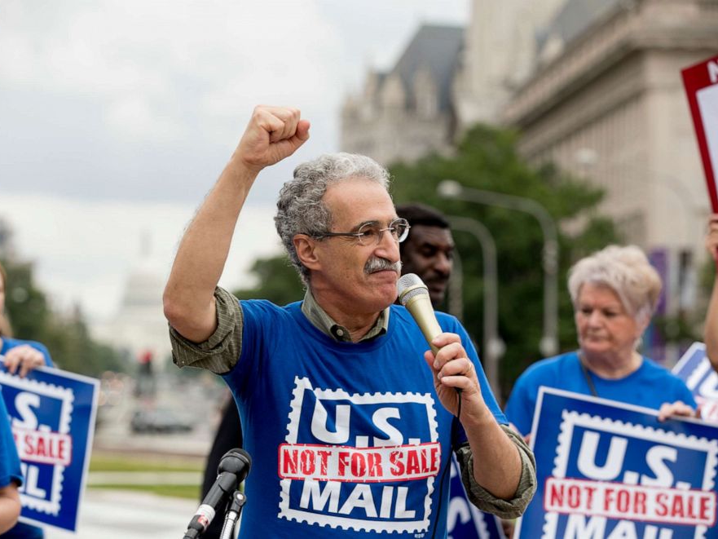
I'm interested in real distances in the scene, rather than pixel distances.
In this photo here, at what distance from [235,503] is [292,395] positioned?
0.47 m

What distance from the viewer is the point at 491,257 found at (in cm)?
5518

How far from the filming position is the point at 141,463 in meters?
28.0

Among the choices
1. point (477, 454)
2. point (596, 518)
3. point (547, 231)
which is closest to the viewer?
point (477, 454)

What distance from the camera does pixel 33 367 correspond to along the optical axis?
6290mm

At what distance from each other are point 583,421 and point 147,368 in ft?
121

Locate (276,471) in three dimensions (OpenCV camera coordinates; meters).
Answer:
(-0.21, 0.52, 3.58)

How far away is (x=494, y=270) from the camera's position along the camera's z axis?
5612 centimetres

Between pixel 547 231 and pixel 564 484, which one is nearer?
pixel 564 484

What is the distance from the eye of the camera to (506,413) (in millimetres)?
5913

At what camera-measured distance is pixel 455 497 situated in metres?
5.78

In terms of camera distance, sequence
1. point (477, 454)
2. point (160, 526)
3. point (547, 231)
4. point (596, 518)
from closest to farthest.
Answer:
point (477, 454) → point (596, 518) → point (160, 526) → point (547, 231)

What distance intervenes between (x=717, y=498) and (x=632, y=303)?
882mm

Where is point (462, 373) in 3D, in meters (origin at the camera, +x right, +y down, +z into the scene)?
(0.24, 0.24, 3.25)

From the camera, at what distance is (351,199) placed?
362cm

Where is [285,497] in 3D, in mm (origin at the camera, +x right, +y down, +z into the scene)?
(-190, 588, 3568)

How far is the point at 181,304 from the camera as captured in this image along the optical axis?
3357 mm

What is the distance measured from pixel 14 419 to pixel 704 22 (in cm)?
5363

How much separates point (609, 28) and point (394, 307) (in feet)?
202

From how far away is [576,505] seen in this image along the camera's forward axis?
18.1 ft

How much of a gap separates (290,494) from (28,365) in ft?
9.71

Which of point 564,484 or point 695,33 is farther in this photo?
point 695,33

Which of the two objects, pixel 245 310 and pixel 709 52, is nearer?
pixel 245 310
